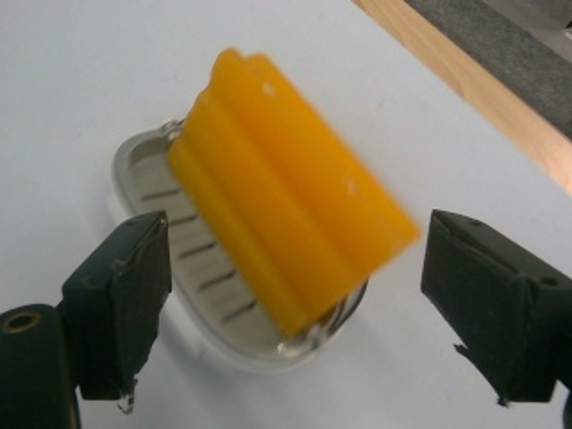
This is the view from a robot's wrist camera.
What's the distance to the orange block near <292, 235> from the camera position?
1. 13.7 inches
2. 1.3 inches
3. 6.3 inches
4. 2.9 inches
3
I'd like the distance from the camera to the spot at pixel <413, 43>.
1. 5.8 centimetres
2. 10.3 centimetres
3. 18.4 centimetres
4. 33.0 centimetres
4
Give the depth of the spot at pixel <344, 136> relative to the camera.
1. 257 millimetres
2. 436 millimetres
1
